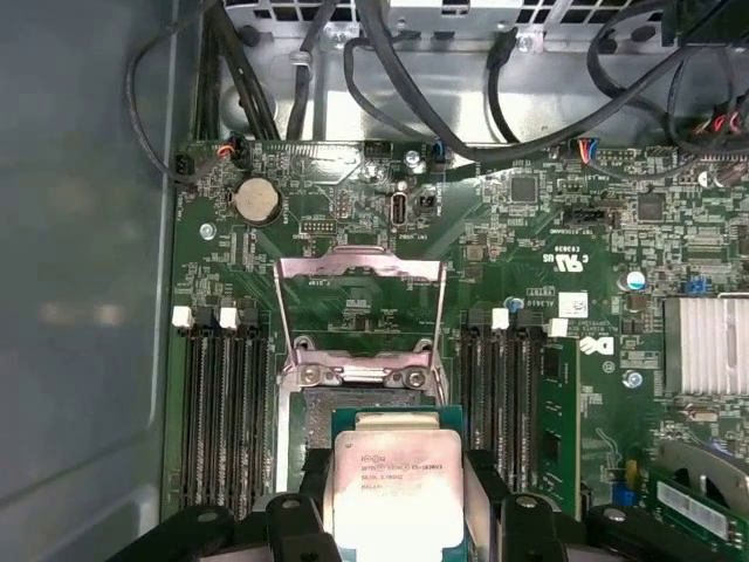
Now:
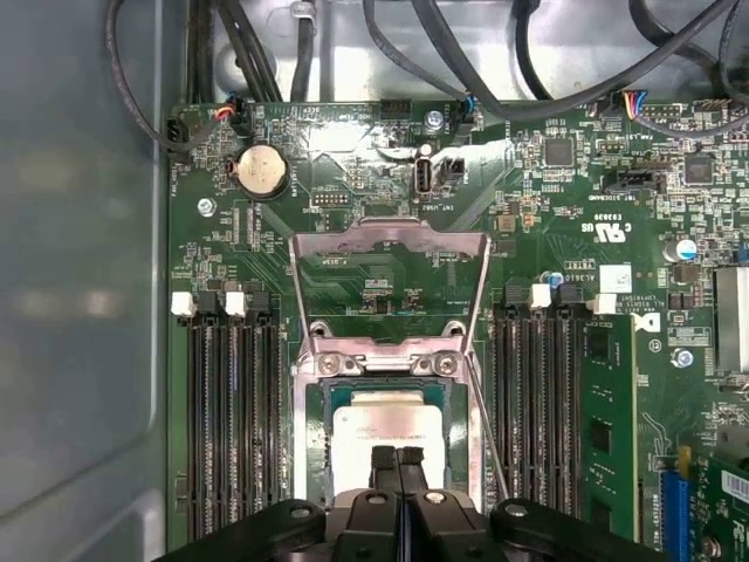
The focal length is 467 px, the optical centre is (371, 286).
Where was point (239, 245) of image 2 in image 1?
[235, 265]
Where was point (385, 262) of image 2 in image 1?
[364, 285]
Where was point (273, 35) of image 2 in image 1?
[274, 79]
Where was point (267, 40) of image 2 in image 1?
[268, 83]
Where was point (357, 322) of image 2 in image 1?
[338, 337]
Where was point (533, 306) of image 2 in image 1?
[493, 327]
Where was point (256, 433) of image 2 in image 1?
[244, 435]
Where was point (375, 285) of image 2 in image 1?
[355, 304]
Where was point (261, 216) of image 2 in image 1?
[256, 240]
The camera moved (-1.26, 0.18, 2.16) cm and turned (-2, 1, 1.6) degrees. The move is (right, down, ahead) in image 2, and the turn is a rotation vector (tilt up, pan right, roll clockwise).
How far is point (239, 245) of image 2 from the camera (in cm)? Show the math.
Match in image 1: (235, 265)
Lens distortion: small
Corrected for the turn = (235, 265) rotated by (2, -1, -1.6) degrees = (225, 252)
Parallax in x = 225 - 239 = -14 px
Pixels from centre = 225 - 371 = -146 px
Depth = (focal length * move right - pixels from centre * move ahead) / parallax = (467 * (-1.26) - (-146) * 2.16) / (-14) = (-588.42 - (-315.36)) / (-14) = -273.06 / (-14) = 19.5 cm
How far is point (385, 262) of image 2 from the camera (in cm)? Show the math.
Match in image 1: (364, 285)
Lens distortion: small
Corrected for the turn = (364, 285) rotated by (2, -1, -1.6) degrees = (356, 269)
Parallax in x = 356 - 385 = -29 px
Pixels from centre = 356 - 371 = -15 px
Depth = (focal length * move right - pixels from centre * move ahead) / parallax = (467 * (-1.26) - (-15) * 2.16) / (-29) = (-588.42 - (-32.4)) / (-29) = -556.02 / (-29) = 19.2 cm
